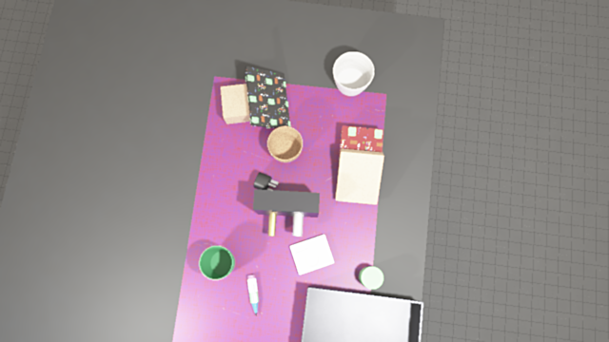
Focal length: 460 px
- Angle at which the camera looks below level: 79 deg
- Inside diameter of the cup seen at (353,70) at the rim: 0.09 m
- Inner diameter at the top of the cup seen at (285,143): 0.08 m
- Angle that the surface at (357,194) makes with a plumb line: 59 deg
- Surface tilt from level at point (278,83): 38 deg
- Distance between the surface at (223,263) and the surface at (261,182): 0.21 m
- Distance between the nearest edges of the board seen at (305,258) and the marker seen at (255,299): 0.10 m
